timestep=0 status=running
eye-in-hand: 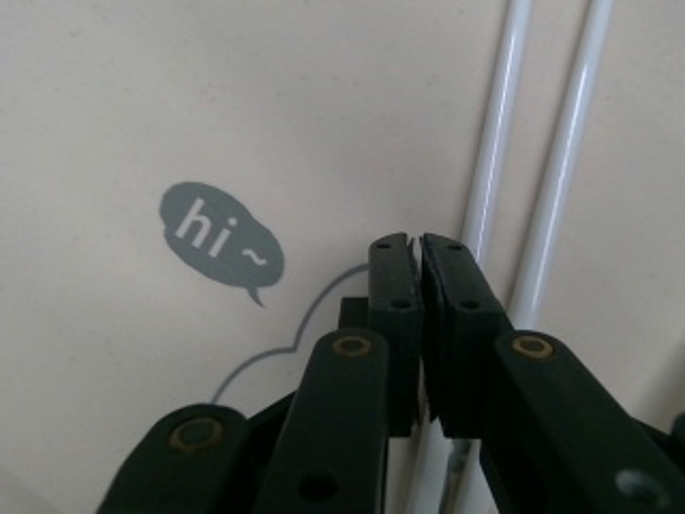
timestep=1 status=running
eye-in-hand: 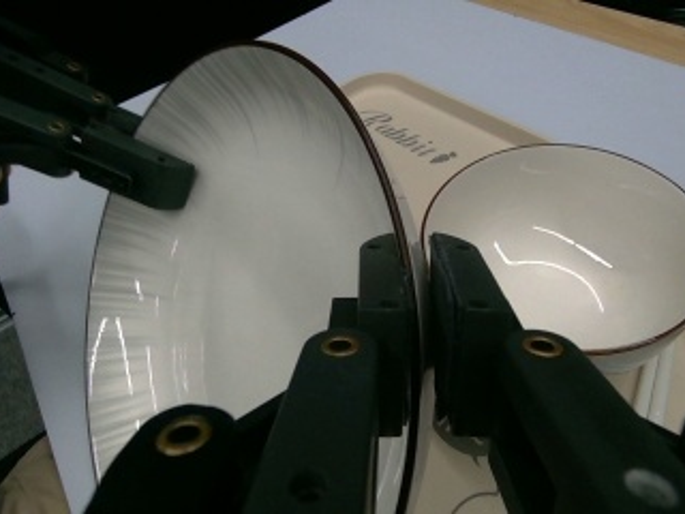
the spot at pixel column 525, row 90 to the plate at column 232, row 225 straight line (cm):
27.9
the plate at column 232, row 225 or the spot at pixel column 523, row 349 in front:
spot at pixel column 523, row 349
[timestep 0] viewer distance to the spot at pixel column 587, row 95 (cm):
11.3
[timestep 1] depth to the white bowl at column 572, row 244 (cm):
22.8
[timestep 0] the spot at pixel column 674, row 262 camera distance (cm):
11.2
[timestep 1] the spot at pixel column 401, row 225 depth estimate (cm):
9.5
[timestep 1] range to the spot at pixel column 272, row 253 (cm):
18.3
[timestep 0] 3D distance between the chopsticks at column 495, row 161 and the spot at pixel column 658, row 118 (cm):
4.6
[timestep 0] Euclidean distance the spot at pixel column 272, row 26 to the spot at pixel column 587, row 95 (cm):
7.9
